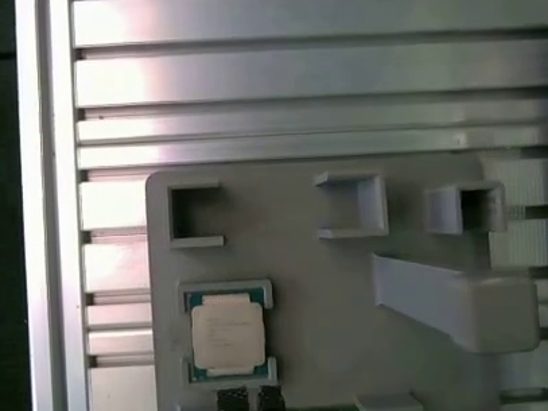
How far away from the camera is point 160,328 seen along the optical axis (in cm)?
33.1

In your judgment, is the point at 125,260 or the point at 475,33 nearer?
the point at 125,260

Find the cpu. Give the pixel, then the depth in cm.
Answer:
(226, 330), 32.1 cm

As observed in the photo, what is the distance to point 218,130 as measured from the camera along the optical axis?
1.137 ft

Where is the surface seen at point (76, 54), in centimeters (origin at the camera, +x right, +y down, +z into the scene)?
(-13.0, -9.9, 33.9)

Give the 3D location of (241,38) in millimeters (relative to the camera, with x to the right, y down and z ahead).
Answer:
(-21, -109, 349)

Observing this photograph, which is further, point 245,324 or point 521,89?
point 521,89

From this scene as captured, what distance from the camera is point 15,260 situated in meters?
1.131

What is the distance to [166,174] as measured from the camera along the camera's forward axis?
0.336 meters

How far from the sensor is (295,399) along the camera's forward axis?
33.9 centimetres

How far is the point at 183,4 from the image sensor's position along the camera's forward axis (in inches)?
13.62

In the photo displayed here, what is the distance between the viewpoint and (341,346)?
34.5 centimetres

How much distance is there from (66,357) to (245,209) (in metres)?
0.149

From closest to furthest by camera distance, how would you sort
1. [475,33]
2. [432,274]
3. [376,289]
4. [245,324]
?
[432,274]
[245,324]
[376,289]
[475,33]

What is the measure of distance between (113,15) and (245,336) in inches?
8.75

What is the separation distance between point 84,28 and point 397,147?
0.219 metres

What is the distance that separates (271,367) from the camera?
0.326 metres

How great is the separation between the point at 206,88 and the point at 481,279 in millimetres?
209

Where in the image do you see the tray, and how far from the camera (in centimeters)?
(330,293), 34.5 centimeters
